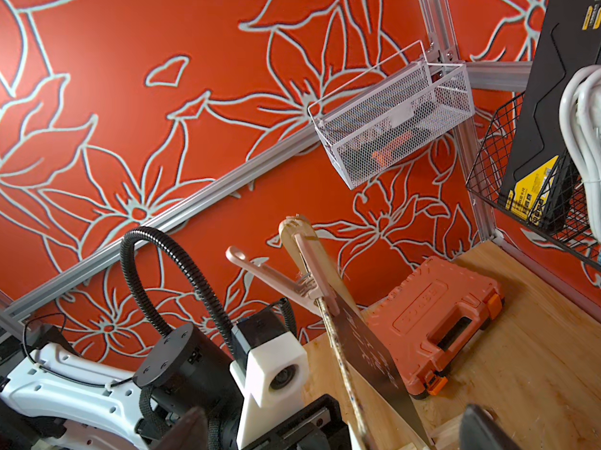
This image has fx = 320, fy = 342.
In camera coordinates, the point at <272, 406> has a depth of 19.4 cm.
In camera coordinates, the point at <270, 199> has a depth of 72.1 cm.
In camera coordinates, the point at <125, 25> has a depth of 57.9 cm.
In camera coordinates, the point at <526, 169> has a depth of 37.0 cm.
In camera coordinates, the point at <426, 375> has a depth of 54.3 cm.
